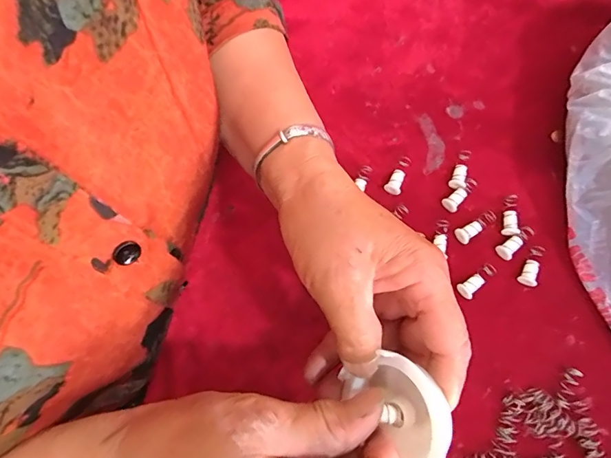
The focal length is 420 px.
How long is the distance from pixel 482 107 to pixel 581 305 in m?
0.153

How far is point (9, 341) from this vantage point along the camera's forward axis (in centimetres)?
16.5

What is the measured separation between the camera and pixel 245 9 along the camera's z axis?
0.243 m

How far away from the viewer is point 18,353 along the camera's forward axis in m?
0.168

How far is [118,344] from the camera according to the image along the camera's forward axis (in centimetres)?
21.0

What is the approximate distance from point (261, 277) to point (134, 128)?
128 mm

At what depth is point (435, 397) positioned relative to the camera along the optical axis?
0.179 meters

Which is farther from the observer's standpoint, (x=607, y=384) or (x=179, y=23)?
(x=607, y=384)

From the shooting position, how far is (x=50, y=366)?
18.1 cm

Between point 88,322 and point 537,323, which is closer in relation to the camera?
point 88,322

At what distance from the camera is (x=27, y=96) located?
0.500ft

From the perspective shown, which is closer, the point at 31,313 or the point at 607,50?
the point at 31,313

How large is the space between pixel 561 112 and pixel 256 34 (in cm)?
22.4

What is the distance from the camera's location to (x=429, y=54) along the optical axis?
1.036 ft

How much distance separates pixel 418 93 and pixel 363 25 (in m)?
0.070

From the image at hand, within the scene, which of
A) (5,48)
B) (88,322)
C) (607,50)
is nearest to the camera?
(5,48)

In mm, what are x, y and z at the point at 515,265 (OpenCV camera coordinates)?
(143, 25, 284)

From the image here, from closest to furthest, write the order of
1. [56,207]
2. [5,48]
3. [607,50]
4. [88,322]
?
[5,48] < [56,207] < [88,322] < [607,50]

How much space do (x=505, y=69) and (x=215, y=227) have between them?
24.2cm

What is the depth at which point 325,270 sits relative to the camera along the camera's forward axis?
183 mm

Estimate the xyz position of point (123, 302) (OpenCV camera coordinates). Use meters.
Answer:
(-0.088, 0.035, 0.201)

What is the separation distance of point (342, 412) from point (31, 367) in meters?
0.133

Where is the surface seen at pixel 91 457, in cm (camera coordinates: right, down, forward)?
(-9.4, 10.1, 18.4)
